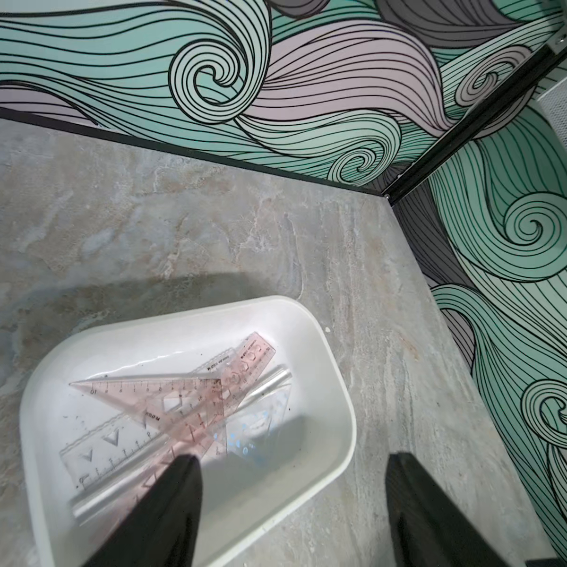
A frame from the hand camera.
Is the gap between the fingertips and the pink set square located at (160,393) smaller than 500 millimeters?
yes

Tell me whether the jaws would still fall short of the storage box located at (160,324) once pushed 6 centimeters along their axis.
yes

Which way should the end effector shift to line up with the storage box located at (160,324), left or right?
Confirmed: left.

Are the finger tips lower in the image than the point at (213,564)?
No.

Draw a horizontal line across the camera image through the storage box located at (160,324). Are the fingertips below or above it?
The fingertips appear below the storage box located at (160,324) in the camera image.

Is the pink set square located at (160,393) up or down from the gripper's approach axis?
Move the gripper down.

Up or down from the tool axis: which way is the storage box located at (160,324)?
It's down in the gripper's frame.

